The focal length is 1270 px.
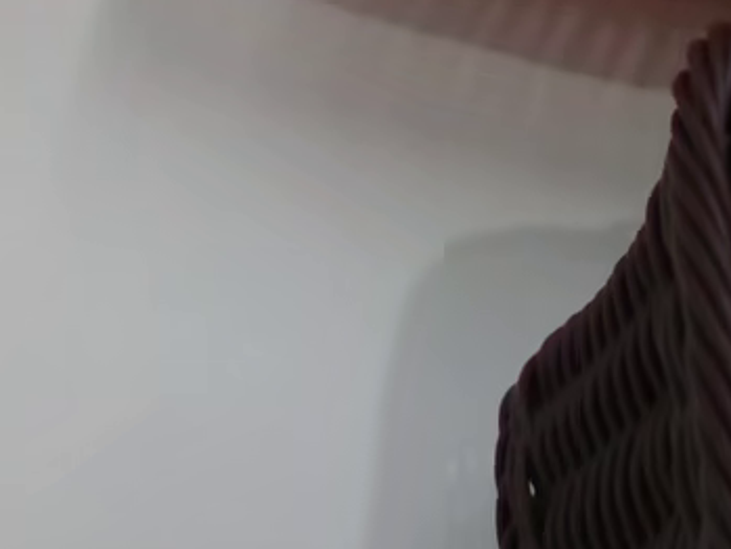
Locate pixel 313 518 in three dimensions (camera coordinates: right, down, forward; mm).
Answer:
(-16, 77, 408)

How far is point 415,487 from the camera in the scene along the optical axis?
409 mm

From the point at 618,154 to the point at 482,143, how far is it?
0.048 meters

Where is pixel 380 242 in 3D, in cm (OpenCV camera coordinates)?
(0.5, -1.1, 43.8)

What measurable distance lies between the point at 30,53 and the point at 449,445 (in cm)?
21.2

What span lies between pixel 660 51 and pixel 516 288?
0.104 meters

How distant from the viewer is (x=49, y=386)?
431mm

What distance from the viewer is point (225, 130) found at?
1.500ft

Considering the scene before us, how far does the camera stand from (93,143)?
0.461 m

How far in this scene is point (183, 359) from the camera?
43.0cm

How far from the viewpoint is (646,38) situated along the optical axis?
1.493 ft

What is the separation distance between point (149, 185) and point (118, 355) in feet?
0.204

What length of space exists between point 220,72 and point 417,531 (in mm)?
180

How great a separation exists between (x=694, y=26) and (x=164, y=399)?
0.228 m

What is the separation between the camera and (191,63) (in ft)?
1.534

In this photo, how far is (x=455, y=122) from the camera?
451mm

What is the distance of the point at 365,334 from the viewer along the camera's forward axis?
42.7 centimetres

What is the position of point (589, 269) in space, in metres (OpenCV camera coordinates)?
(0.076, -0.002, 0.429)
